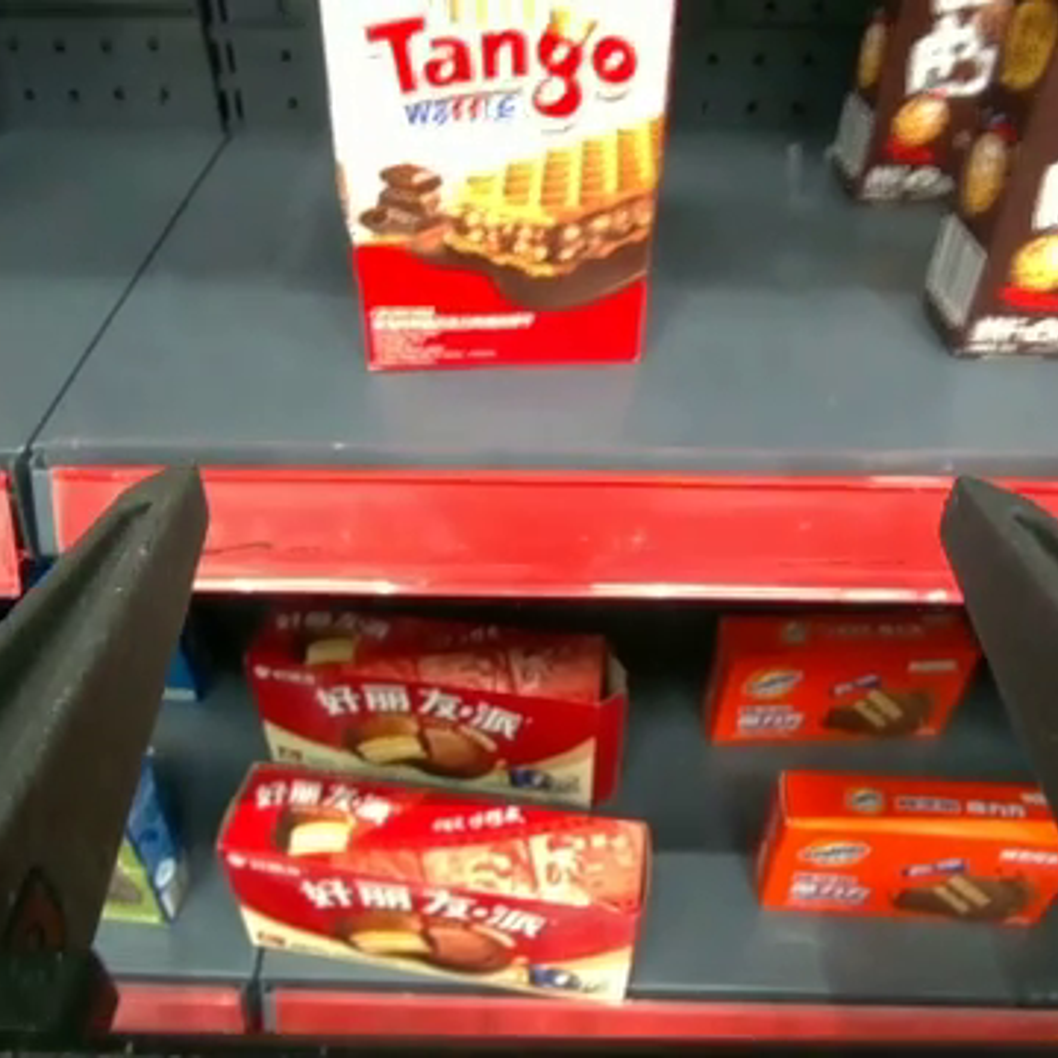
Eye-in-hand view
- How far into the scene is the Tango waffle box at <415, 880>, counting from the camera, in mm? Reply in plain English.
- From where the picture was taken, the Tango waffle box at <415, 880> is about 495 mm away.
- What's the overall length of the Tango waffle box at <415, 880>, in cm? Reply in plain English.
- The estimate for the length of the Tango waffle box at <415, 880> is 22.4 cm.
